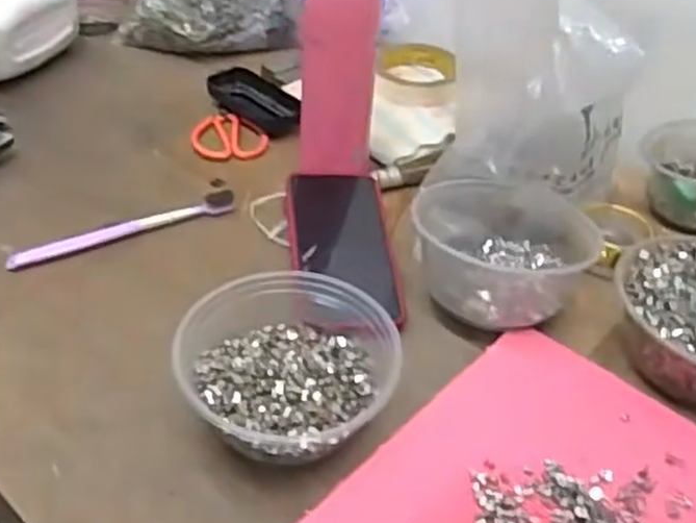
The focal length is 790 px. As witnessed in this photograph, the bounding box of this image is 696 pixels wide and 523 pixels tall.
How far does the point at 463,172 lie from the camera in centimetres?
62.6

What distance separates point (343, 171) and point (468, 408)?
0.264 metres

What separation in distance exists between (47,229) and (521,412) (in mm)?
394

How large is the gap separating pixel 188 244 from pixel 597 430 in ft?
1.076

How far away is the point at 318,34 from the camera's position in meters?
0.619

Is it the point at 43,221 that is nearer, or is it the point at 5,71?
the point at 43,221

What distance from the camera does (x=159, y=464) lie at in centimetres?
47.4

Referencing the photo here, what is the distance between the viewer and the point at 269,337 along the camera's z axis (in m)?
0.522

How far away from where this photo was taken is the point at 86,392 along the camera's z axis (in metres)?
0.507

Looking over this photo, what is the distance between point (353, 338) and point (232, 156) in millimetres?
273

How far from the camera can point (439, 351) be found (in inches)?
21.84

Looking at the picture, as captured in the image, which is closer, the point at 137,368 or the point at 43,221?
the point at 137,368

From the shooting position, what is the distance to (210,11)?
84.1 cm

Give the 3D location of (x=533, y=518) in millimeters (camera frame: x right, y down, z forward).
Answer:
(104, 144, 445)

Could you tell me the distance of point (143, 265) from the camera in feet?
1.963

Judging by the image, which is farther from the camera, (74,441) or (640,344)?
(640,344)

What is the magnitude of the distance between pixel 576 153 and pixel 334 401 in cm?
27.0

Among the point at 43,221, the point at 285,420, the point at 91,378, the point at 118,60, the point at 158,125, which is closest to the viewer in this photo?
the point at 285,420

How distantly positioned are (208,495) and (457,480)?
145 mm

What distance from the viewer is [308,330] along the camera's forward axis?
53.1cm

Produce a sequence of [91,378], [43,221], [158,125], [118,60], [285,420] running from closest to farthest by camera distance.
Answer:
[285,420] → [91,378] → [43,221] → [158,125] → [118,60]

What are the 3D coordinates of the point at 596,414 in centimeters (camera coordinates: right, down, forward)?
(15.9, 9.7, 50.7)

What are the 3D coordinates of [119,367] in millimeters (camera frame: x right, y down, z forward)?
(-152, 70, 523)
